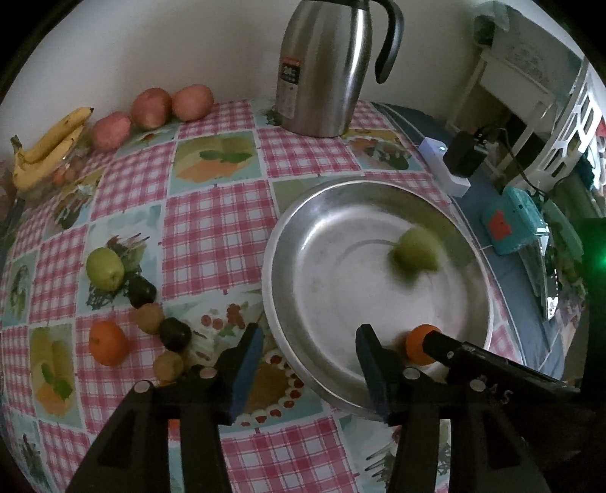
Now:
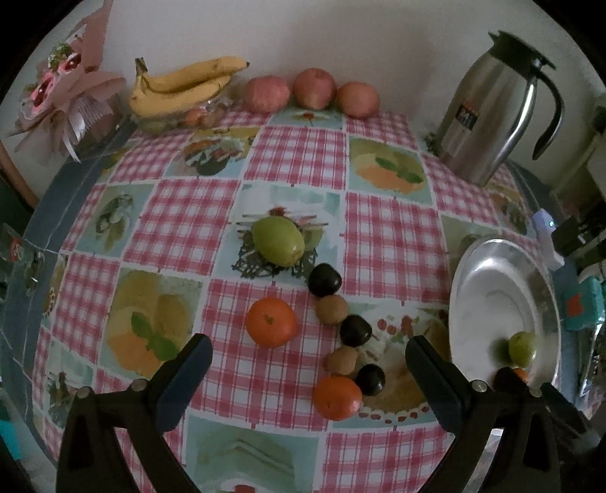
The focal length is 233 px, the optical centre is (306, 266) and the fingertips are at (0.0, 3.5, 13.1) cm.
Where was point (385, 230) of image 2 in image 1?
[203, 221]
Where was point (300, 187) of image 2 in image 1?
[129, 211]
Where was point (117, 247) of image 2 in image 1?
[24, 313]
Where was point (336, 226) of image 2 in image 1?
[156, 236]
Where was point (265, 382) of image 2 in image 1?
[122, 399]
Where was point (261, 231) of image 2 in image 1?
[88, 266]
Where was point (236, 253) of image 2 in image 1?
[87, 290]
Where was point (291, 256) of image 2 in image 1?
[109, 279]
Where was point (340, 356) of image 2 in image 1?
[158, 362]
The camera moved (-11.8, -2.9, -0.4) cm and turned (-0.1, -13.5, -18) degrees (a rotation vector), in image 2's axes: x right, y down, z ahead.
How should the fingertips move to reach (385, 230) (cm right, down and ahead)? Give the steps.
Same point in image 1: (203, 221)
Lens distortion: too large to triangulate
Depth ≈ 23.7 cm
Right of the camera ≈ 8.4 cm
Down from the camera ≈ -3.9 cm
From the fingertips = (right, down, depth) - fingertips = (8.4, -3.9, 23.7) - (0.0, 3.5, 13.1) = (8.4, -7.4, 10.6) cm
Between the fingers? no
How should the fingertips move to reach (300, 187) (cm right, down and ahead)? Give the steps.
Same point in image 1: (129, 211)
Lens distortion: too large to triangulate
Depth ≈ 25.4 cm
Right of the camera ≈ -0.7 cm
Down from the camera ≈ -9.0 cm
From the fingertips = (right, down, depth) - fingertips = (-0.7, -9.0, 25.4) - (0.0, 3.5, 13.1) = (-0.7, -12.5, 12.3) cm
Between the fingers? no
